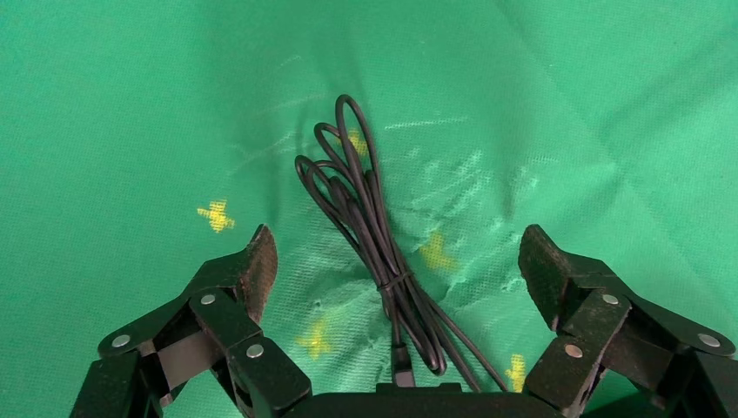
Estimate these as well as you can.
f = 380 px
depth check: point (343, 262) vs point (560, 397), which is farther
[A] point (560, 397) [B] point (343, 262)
[B]
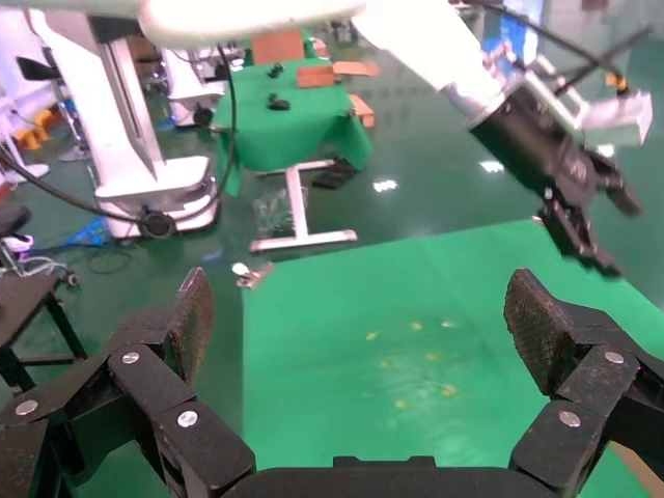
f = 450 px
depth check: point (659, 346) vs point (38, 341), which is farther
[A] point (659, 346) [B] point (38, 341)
[B]
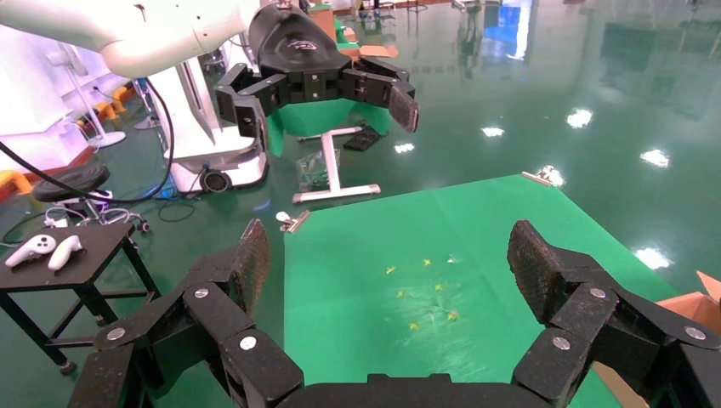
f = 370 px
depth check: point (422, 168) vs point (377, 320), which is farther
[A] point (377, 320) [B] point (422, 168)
[B]
